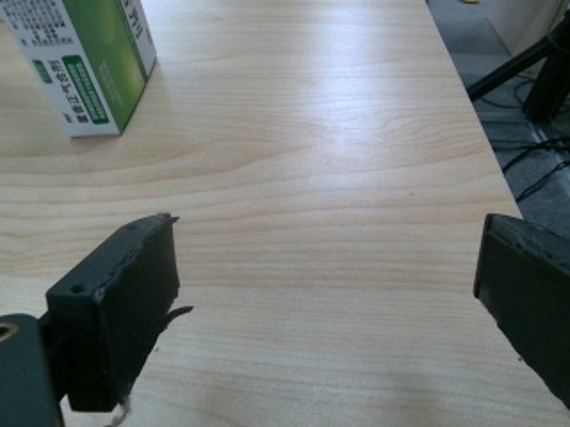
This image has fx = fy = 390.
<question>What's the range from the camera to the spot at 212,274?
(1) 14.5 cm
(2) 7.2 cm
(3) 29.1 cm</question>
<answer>(1) 14.5 cm</answer>
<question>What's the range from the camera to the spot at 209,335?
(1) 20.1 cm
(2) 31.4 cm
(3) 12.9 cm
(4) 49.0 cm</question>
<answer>(3) 12.9 cm</answer>
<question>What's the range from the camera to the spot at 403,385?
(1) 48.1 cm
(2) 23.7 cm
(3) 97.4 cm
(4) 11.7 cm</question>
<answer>(4) 11.7 cm</answer>
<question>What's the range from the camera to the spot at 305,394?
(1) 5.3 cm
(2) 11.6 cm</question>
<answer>(2) 11.6 cm</answer>
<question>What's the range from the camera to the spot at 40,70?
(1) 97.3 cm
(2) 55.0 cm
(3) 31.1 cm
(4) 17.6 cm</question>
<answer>(4) 17.6 cm</answer>
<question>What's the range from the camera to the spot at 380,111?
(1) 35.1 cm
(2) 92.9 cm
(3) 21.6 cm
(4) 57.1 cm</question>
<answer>(3) 21.6 cm</answer>
